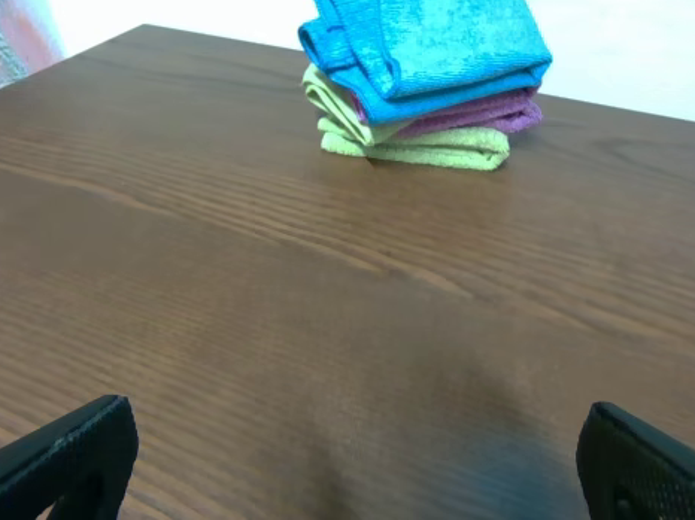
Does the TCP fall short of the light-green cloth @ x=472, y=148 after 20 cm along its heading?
yes
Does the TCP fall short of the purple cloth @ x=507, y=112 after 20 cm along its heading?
yes
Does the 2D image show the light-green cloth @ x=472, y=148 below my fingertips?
no
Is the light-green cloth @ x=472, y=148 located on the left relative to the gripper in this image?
no
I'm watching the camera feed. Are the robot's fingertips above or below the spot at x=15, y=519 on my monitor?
above
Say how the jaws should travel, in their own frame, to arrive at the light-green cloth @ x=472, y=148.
right by 10.1 cm / down by 3.1 cm / forward by 34.6 cm
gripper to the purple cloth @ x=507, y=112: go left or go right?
right
